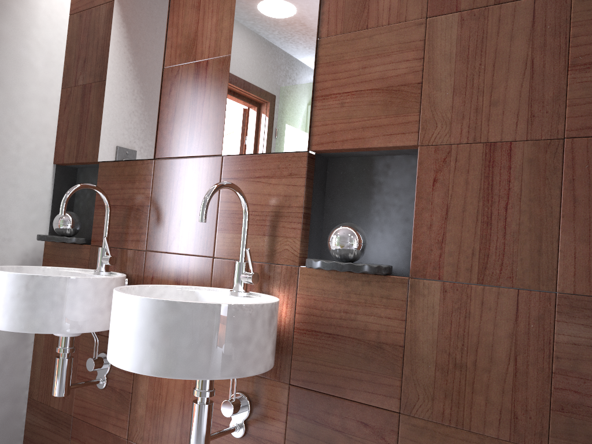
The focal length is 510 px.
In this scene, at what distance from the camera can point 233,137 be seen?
157 centimetres

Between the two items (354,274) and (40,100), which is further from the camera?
(40,100)

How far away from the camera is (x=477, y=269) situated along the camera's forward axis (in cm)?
113

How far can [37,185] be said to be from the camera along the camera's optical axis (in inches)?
81.8

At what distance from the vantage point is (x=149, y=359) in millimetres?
1108

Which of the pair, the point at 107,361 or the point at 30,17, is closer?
the point at 107,361

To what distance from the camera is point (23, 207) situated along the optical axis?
2033 millimetres

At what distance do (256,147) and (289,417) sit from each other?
2.51ft

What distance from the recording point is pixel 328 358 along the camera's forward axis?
1.32 meters

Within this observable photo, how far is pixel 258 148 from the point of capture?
1.51 meters

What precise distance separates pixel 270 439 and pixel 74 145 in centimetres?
138

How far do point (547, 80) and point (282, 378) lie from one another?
3.19 ft

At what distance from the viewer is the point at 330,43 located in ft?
4.62

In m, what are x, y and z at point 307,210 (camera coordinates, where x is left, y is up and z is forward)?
(-0.03, 0.03, 1.43)

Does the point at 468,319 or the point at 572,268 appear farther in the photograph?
the point at 468,319

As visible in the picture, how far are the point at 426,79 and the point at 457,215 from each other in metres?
0.34

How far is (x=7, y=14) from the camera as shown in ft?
6.42

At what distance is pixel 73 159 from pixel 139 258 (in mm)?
582

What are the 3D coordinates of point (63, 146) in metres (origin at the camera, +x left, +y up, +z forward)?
(0.95, 0.31, 2.10)

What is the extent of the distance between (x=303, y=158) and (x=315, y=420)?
70cm

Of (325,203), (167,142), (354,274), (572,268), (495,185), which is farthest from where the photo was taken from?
(167,142)

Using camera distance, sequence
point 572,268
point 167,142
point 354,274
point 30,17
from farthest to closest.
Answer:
point 30,17 → point 167,142 → point 354,274 → point 572,268

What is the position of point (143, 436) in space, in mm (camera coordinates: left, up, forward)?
(501, -701, 1679)
